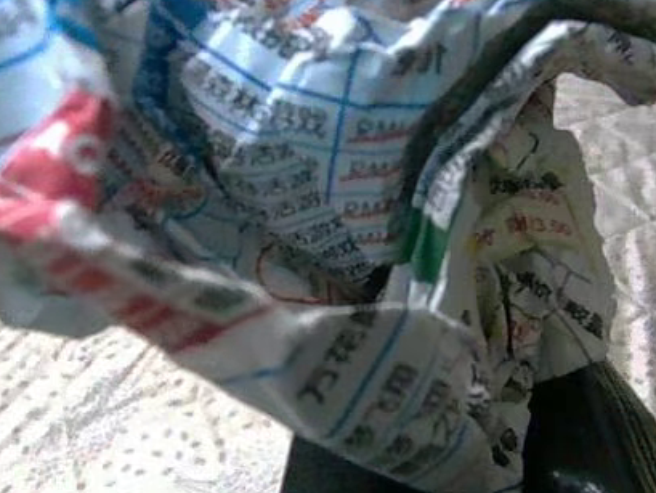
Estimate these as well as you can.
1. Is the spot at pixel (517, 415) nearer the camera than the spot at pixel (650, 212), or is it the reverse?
I'd say the spot at pixel (517, 415).
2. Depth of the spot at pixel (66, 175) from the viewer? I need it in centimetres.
That's 5.8 cm.
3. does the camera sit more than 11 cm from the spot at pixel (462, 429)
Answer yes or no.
No
